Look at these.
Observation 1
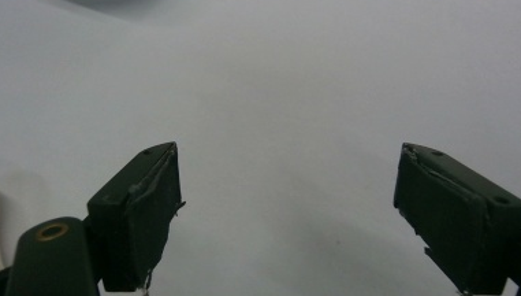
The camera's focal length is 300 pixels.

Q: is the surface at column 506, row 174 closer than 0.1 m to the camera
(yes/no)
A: No.
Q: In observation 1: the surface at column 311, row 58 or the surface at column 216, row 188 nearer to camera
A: surface at column 216, row 188
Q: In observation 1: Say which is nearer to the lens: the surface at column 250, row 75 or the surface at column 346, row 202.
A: surface at column 346, row 202
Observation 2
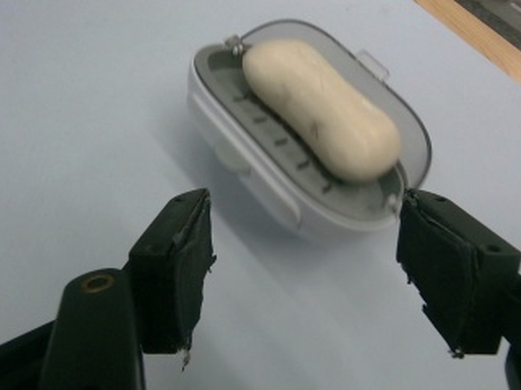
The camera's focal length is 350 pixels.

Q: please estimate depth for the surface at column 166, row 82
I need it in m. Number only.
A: 0.241
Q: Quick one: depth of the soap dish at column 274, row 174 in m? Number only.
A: 0.156
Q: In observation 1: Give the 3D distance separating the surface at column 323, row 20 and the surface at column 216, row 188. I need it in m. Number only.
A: 0.143
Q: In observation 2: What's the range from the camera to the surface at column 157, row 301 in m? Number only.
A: 0.073
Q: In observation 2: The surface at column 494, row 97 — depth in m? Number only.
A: 0.258
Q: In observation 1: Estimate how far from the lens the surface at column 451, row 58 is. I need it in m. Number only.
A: 0.193
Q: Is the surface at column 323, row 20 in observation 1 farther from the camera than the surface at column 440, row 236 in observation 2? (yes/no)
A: Yes.
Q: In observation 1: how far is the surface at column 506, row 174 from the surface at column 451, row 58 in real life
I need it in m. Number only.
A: 0.083
